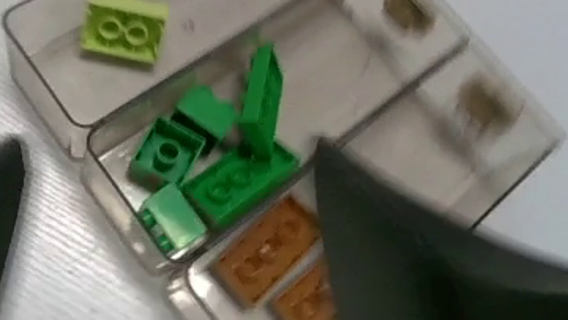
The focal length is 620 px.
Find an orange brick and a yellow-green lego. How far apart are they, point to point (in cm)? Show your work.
Orange brick: at (276, 241), depth ≈ 34.9 cm
Yellow-green lego: at (122, 29), depth ≈ 37.5 cm
Offset in the image plane ≈ 15.2 cm
Depth offset = 37.5 - 34.9 = 2.6 cm
Total distance = sqrt(offset in the image plane^2 + depth offset^2) = sqrt(15.2^2 + 2.6^2) = 15.4 cm
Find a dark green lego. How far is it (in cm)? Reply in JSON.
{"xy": [237, 182], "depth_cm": 34.6}
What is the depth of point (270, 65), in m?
0.374
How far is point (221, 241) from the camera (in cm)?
34.9
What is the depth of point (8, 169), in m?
0.124
